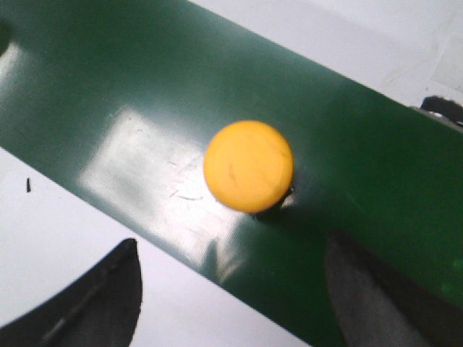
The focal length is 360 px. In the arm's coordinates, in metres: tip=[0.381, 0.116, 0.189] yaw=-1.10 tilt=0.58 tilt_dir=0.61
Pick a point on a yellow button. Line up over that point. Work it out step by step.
Yellow button: pixel (248, 158)
Going straight down, the gripper lands at: (252, 253)
Error right in the image ≈ 0.004 m
Error up in the image ≈ 0.036 m
Image right, in the arm's axes = (cos(yaw), sin(yaw)) = (cos(-1.10), sin(-1.10)) = (0.454, -0.891)
Image up, in the arm's axes = (-sin(yaw), cos(yaw)) = (0.891, 0.454)
Move = error right * image right + error up * image up = 0.004 * (0.454, -0.891) + 0.036 * (0.891, 0.454) = (0.034, 0.013) m
Target = tip + move = (0.381, 0.116) + (0.034, 0.013) = (0.415, 0.129) m
Length of the move = sqrt(0.034^2 + 0.013^2) = 0.036 m
Already lined up (within 0.02 m)? 0.036 >= 0.02, so no
